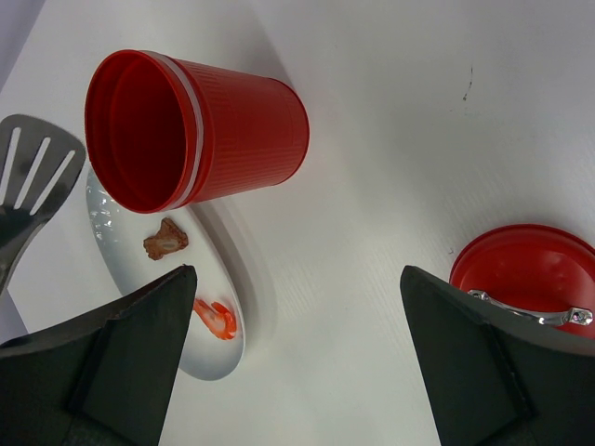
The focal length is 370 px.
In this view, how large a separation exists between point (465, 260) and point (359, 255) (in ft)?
0.31

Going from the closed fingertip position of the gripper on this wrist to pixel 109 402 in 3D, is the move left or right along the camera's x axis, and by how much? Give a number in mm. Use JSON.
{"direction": "left", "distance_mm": 43}

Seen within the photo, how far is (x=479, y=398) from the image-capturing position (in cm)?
8.6

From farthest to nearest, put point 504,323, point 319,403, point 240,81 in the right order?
point 319,403 > point 240,81 > point 504,323

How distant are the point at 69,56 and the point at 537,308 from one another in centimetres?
60.7

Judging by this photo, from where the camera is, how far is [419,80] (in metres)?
0.28

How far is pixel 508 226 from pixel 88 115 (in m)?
0.32

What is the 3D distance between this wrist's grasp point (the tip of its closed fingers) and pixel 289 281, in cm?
24.3

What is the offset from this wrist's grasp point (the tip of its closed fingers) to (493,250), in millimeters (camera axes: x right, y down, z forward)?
(143, -2, 116)

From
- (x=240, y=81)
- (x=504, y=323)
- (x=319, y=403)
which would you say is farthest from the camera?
(x=319, y=403)

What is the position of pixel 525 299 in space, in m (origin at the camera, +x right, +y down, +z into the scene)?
(0.159, 0.051, 0.255)

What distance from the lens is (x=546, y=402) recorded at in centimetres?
6.3

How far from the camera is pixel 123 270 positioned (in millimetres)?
501

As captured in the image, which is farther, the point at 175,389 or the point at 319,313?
the point at 175,389

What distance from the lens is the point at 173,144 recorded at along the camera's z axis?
12.62 inches

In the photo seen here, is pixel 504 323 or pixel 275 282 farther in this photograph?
pixel 275 282

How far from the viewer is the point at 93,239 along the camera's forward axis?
0.56 metres

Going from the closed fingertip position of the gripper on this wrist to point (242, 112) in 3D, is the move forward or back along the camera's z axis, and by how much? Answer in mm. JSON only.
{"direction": "forward", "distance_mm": 103}

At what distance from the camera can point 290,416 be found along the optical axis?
0.43 meters

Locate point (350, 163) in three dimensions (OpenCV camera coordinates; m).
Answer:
(0.044, -0.057, 0.326)

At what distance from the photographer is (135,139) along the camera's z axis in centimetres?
29.1

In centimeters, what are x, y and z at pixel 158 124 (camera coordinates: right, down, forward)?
(-12.0, -8.7, 30.5)

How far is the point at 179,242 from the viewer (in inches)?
17.29

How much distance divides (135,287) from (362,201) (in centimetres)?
34.8

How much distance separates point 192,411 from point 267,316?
0.23 m

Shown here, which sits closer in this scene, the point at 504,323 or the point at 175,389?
the point at 504,323

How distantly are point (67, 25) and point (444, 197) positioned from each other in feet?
1.71
